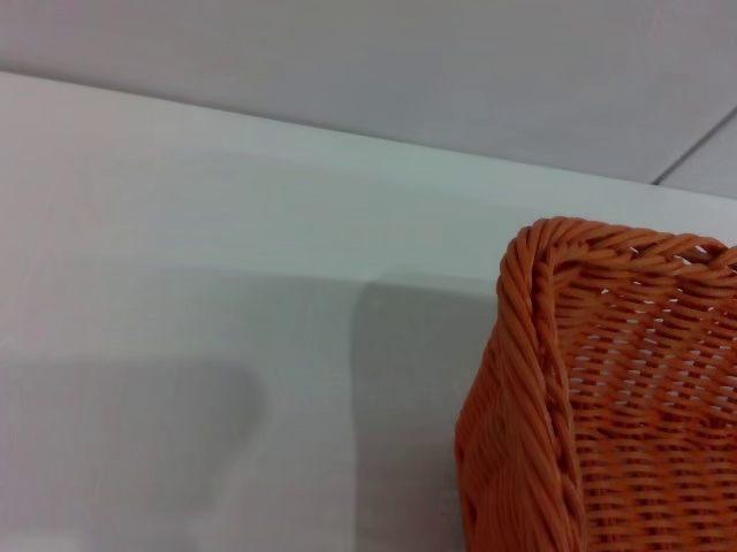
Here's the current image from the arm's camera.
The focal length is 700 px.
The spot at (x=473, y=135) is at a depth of 36.4cm.
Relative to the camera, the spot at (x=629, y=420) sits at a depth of 30.3cm.
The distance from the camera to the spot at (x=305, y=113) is 33.7cm.
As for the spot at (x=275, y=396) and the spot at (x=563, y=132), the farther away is the spot at (x=563, y=132).
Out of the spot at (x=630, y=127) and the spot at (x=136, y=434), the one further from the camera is the spot at (x=630, y=127).
